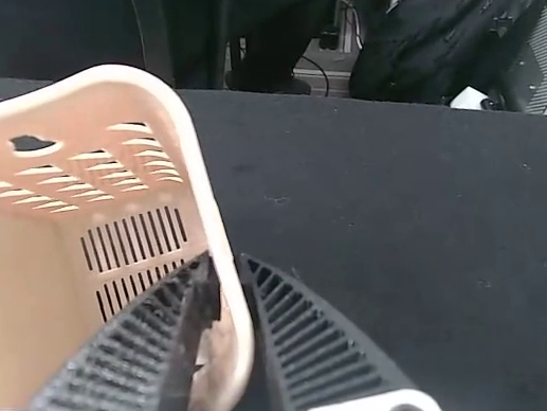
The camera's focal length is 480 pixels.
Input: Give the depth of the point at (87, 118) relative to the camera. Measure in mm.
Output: From where the picture was taken, the point at (87, 118) is about 142 millimeters away.
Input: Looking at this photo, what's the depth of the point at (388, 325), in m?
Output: The point at (388, 325) sits 0.251 meters from the camera.
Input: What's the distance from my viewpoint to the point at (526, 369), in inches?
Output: The point at (526, 369) is at a depth of 9.3 inches.
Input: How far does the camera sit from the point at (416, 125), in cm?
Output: Looking through the camera, the point at (416, 125) is about 33.8 centimeters away.
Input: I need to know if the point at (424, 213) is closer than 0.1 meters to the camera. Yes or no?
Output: no
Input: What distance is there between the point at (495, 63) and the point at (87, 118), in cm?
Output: The vector from the point at (495, 63) to the point at (87, 118) has a length of 97.8 centimeters.
